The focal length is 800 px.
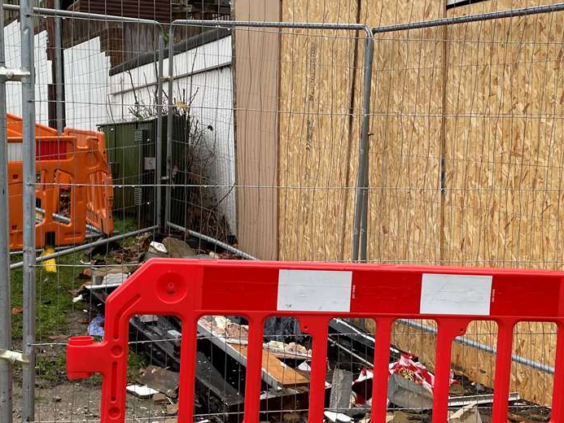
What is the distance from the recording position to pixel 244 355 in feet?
16.3

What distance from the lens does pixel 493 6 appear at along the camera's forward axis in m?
5.29

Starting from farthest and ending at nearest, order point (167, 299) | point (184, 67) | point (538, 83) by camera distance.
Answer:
point (184, 67), point (538, 83), point (167, 299)

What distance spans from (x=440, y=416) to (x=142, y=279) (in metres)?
1.34

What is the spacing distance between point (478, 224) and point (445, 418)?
2.40 metres

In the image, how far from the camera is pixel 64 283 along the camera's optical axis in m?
7.60

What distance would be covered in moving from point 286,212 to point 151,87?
2.44 m

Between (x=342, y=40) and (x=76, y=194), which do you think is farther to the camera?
(x=76, y=194)

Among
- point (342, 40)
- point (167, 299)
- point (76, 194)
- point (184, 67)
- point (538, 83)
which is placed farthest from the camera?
point (184, 67)

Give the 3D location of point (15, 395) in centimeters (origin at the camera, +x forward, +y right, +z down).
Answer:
(493, -161, 112)

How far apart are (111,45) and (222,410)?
14.2ft

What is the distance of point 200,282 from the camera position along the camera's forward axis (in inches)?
121

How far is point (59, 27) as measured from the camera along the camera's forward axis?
245 inches

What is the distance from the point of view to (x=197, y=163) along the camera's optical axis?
903cm

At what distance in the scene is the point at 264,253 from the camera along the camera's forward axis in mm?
7601

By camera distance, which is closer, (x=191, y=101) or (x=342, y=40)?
(x=342, y=40)

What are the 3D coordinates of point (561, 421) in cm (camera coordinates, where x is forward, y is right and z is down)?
(326, 116, 87)

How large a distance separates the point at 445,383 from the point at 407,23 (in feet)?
10.7

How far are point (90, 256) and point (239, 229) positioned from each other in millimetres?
1517

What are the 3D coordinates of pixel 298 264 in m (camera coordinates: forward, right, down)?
(3.14, 0.07, 0.21)

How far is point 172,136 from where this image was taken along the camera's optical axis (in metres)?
8.76

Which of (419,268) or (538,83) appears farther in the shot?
(538,83)

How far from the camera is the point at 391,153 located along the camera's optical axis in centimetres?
616
